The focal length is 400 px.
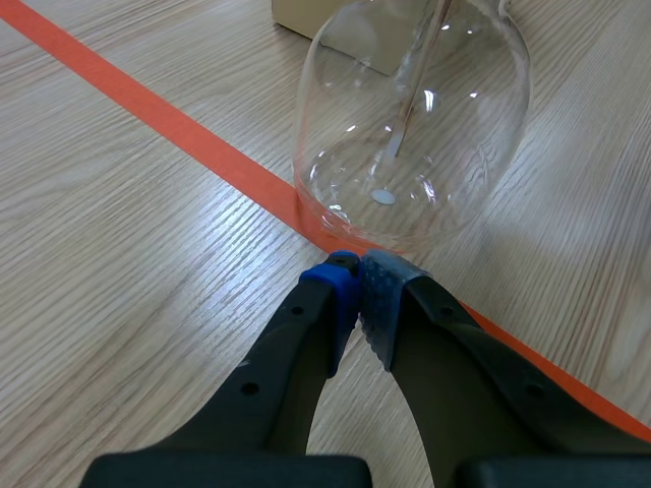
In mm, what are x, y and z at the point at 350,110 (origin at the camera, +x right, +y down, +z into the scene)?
(8, -54, 151)

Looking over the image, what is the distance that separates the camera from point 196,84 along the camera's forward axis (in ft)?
0.779

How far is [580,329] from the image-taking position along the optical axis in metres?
0.179

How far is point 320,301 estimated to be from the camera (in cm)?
9.7

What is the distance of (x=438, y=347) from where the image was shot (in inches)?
3.41

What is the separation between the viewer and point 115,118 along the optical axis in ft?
0.712

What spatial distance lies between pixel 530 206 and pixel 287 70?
0.550ft

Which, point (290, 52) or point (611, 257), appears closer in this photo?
point (611, 257)

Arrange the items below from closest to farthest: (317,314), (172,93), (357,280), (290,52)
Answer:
(317,314) < (357,280) < (172,93) < (290,52)

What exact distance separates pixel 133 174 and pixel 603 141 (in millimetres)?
278

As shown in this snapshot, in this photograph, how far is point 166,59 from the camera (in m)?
0.247

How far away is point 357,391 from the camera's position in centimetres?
15.5

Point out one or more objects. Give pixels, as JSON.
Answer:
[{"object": "flask", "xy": [417, 111]}]

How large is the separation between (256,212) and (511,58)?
8.88 inches

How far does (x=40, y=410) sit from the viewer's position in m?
0.141

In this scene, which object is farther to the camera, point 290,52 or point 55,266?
point 290,52

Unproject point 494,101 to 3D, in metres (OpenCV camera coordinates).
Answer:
(0.106, -0.097, 0.254)

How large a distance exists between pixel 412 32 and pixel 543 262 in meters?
0.129
